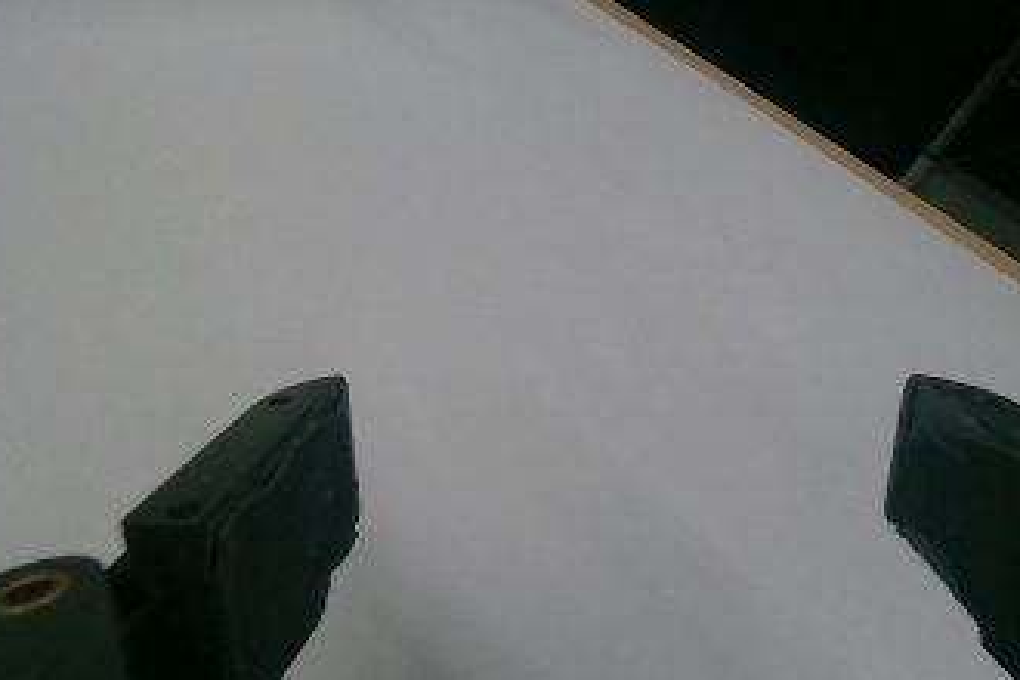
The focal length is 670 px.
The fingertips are 6cm off the work surface.
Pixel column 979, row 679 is 0cm above the work surface.
